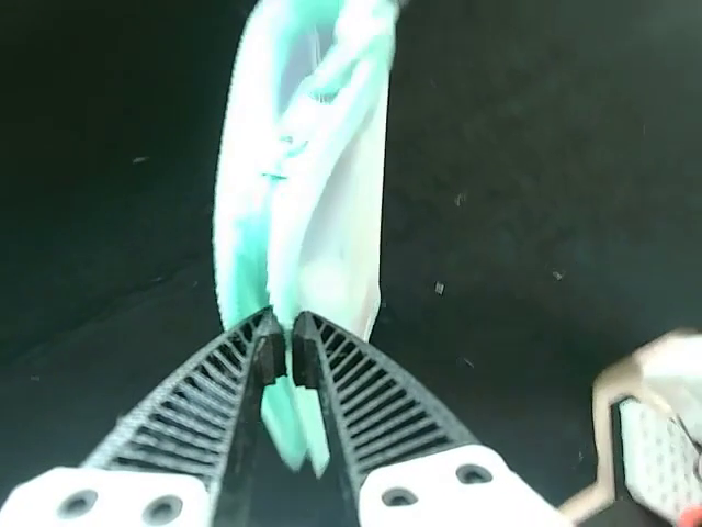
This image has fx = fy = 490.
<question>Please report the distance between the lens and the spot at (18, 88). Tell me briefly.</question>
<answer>36.4 cm from the camera.</answer>
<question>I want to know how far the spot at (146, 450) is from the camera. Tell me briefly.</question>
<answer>It's 8.6 cm away.</answer>
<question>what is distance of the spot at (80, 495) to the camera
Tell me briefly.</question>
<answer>The spot at (80, 495) sits about 7.3 cm away.</answer>
